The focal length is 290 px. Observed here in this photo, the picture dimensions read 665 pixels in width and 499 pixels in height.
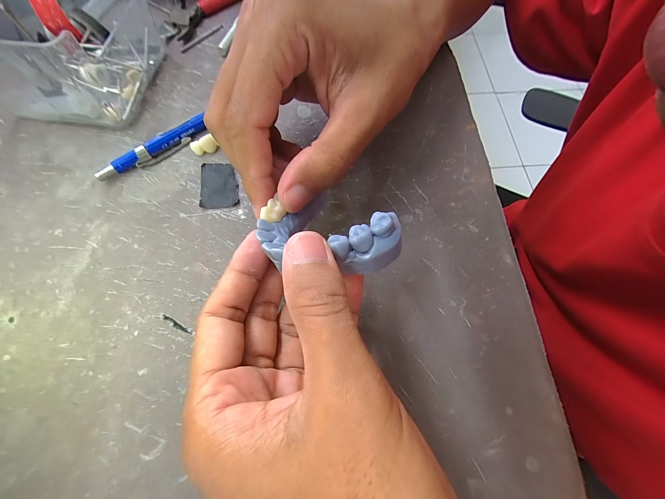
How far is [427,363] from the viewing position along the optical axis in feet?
0.495

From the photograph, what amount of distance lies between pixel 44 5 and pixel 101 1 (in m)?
0.033

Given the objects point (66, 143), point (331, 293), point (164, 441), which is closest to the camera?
point (331, 293)

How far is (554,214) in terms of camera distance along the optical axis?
27.4cm

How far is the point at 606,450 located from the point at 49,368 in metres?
0.333

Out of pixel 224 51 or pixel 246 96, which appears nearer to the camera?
pixel 246 96

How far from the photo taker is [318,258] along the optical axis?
0.328 feet

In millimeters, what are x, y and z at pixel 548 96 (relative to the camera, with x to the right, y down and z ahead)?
(362, -256, 483)

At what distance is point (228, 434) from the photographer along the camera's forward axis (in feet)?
0.280

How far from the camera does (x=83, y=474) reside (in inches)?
5.10

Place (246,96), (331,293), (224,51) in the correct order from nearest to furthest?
(331,293), (246,96), (224,51)

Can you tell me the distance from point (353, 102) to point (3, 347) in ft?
0.697

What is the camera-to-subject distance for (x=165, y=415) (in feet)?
0.455

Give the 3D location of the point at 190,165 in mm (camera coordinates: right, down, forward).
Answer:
(-94, -55, 190)

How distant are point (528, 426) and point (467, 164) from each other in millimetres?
155

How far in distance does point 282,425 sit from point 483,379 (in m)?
0.113

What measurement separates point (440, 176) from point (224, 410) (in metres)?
0.178

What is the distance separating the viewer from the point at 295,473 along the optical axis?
0.074 metres

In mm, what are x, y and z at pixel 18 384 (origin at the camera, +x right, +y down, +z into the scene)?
(-155, 66, 142)

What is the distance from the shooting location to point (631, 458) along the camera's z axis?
0.172m

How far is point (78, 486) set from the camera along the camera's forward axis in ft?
0.419

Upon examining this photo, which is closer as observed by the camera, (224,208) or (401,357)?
(401,357)
